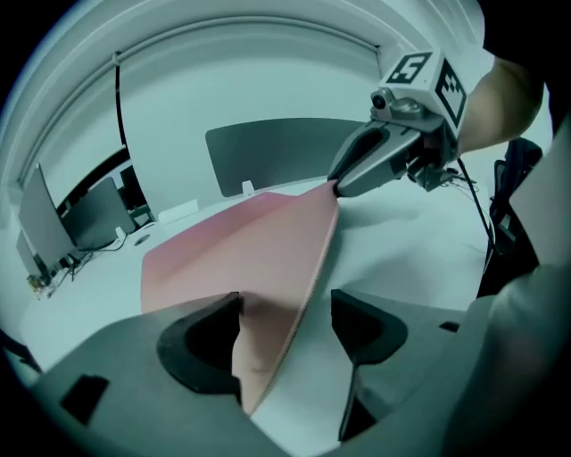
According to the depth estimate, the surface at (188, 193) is 61 centimeters from the camera.
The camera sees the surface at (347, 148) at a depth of 15 centimeters.
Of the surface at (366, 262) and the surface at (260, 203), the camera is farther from the surface at (260, 203).
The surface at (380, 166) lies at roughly 11 centimeters from the camera.
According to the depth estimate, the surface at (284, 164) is 48 centimeters from the camera.
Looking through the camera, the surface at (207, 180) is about 61 centimeters away.
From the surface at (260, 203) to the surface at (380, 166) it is 33 centimeters.
